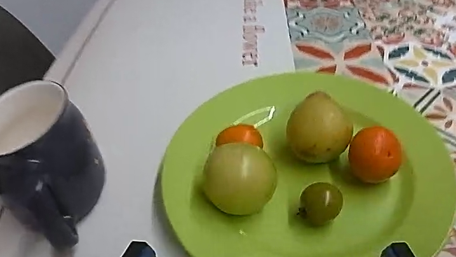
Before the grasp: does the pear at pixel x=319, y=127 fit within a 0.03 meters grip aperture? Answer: No
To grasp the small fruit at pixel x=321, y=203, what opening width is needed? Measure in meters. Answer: 0.031 meters
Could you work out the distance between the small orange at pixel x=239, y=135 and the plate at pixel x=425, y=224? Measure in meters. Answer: 0.146 meters
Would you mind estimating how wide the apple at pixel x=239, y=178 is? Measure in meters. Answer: 0.049 meters
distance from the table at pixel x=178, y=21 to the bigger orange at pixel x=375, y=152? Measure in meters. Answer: 0.342 meters
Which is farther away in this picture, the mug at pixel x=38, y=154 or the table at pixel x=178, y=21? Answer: The table
